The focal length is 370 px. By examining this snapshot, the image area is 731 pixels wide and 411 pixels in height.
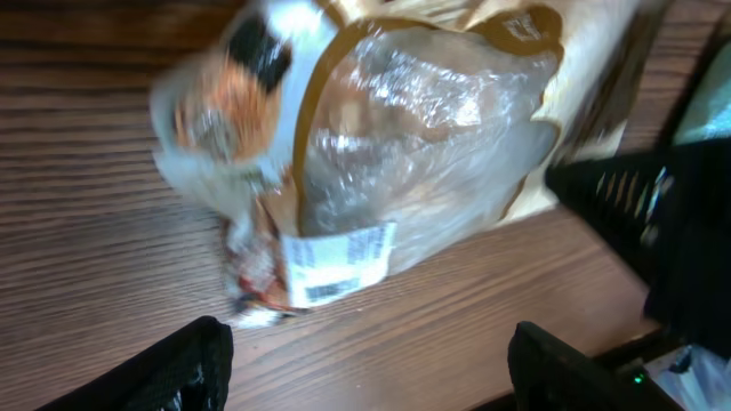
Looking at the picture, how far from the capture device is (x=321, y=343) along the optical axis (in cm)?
21.7

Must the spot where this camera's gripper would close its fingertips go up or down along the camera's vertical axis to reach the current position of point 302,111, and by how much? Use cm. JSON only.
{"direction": "up", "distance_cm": 6.2}

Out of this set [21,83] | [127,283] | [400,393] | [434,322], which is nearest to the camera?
[21,83]

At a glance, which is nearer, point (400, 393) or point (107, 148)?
point (107, 148)

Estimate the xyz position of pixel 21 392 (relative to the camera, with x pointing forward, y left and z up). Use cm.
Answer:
(15.6, 14.7, -7.9)

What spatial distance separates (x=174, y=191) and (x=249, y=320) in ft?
0.267

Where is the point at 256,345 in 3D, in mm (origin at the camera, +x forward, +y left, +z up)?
(197, 59, -74)

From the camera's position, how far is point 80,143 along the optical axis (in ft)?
0.373

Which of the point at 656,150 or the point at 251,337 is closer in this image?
the point at 656,150

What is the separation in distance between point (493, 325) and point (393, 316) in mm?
105

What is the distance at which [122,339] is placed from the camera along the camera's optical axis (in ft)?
0.528

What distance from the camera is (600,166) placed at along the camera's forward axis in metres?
0.177

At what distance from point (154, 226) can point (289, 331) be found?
3.72 inches

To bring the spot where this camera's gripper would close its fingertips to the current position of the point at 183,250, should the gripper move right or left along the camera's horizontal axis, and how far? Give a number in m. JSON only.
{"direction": "left", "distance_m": 0.073}

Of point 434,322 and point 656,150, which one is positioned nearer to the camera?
point 656,150

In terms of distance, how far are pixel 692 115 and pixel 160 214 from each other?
28.2 centimetres

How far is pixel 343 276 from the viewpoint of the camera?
149 millimetres

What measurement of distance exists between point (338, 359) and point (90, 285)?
0.469ft

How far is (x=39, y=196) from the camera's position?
117 millimetres

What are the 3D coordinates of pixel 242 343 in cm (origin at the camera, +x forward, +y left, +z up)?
(19.1, 6.4, -7.1)

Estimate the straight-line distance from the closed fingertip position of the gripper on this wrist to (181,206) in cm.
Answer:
8.7

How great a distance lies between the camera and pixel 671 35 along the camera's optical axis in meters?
0.185

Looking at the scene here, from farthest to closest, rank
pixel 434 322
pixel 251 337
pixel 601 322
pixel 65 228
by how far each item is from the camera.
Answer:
pixel 601 322 → pixel 434 322 → pixel 251 337 → pixel 65 228

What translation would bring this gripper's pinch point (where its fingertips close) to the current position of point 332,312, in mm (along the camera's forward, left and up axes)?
(110, 18, -25)

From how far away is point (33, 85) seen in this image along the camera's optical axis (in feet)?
0.333

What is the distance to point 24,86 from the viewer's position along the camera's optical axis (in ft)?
0.332

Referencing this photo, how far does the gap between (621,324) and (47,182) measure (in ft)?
1.637
